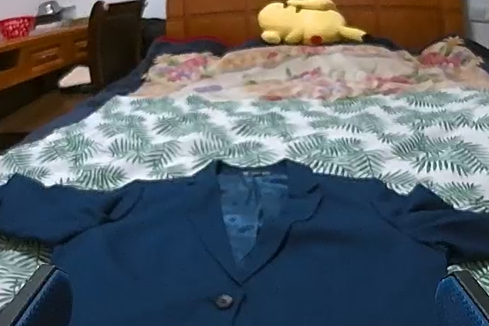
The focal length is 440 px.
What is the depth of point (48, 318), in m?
0.09
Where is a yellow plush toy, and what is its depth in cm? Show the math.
Pixel: (303, 20)
Opposite edges: (259, 23), (345, 20)
Apparent size = sqrt((345 - 259)^2 + (23 - 20)^2) = 86 px
Physical size: about 36.8 cm
Depth = focal length * physical size / apparent size = 440 * 36.8 / 86 = 188.3 cm
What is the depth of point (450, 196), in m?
0.60
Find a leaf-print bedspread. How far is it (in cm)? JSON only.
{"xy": [470, 145], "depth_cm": 74.5}
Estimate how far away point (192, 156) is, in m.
0.85
